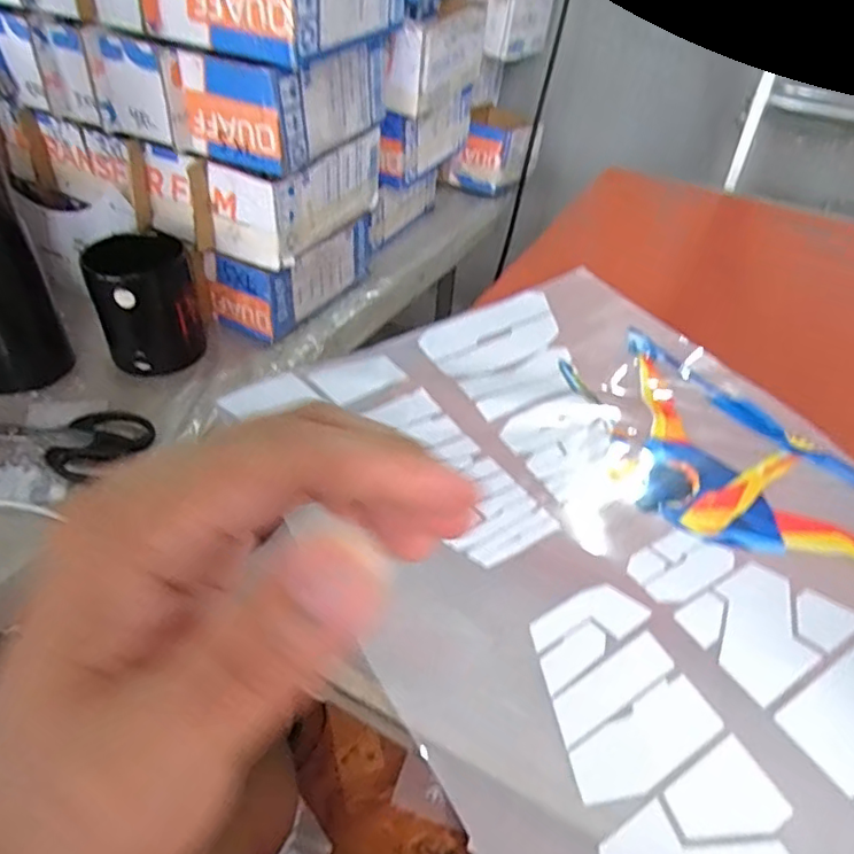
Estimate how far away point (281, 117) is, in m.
0.500
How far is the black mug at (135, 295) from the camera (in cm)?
57.0
